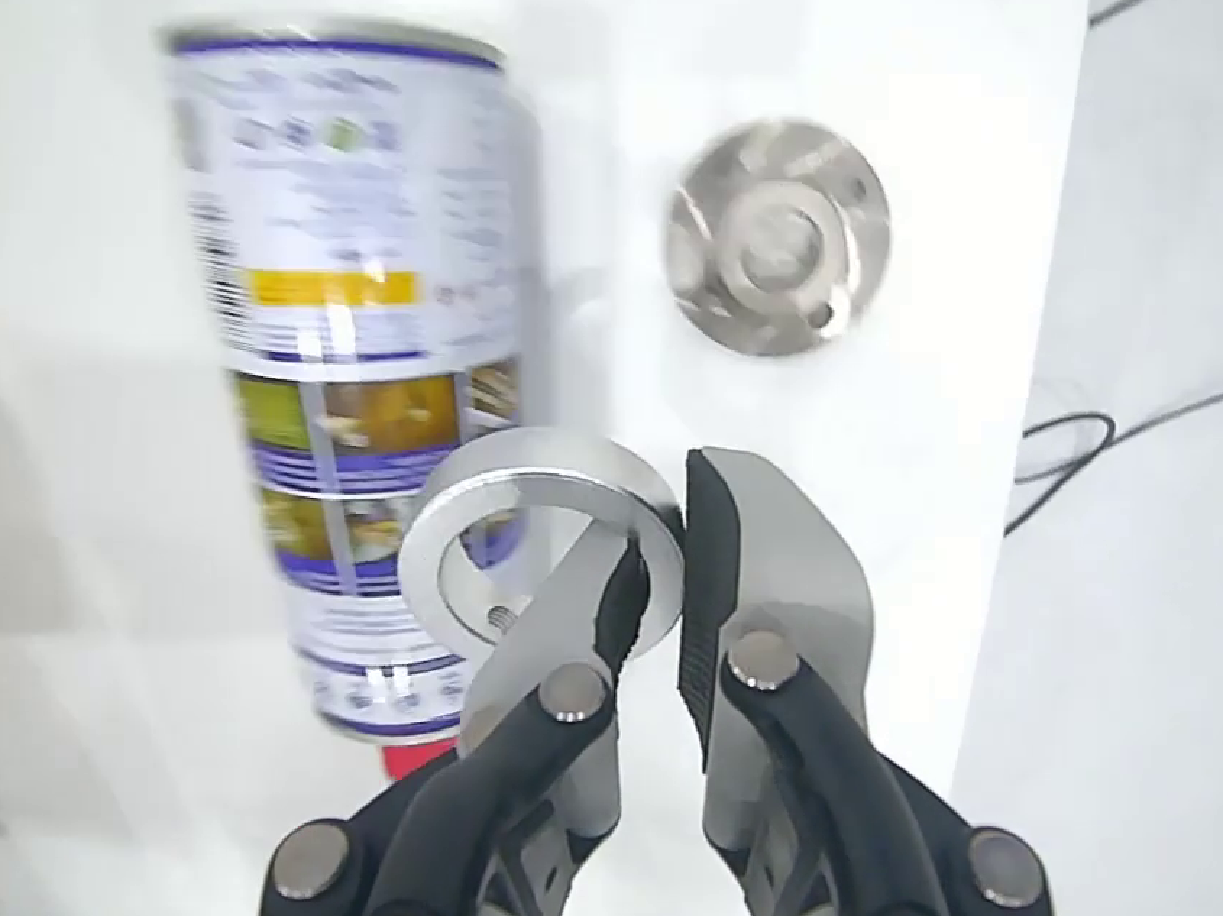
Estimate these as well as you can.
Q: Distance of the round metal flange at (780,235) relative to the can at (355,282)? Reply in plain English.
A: Straight line: 9.5 cm.
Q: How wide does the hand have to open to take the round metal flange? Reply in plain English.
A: About 5.6 cm across.
